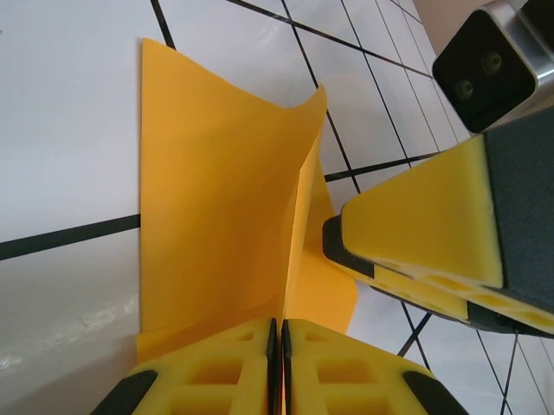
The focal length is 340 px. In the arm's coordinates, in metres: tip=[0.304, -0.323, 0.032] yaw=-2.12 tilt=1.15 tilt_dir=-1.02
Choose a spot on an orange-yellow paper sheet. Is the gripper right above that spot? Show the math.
Orange-yellow paper sheet: pixel (231, 172)
Where the gripper would land: (280, 334)
Offset right in the picture ≈ -0.006 m
Offset up in the picture ≈ 0.061 m
Picture right, in the arm's axes = (cos(yaw), sin(yaw)) = (cos(-2.12), sin(-2.12)) = (-0.522, -0.853)
Picture up, in the arm's axes = (-sin(yaw), cos(yaw)) = (0.853, -0.522)
Move = offset right × picture right + offset up × picture up = -0.006 × (-0.522, -0.853) + 0.061 × (0.853, -0.522) = (0.055, -0.027) m
Goal = tip + move = (0.304, -0.323) + (0.055, -0.027) = (0.359, -0.350) m
Distance to move = √(0.055² + (-0.027)²) = 0.061 m
Lined up (within 0.02 m)? 0.061 ≥ 0.02, so no
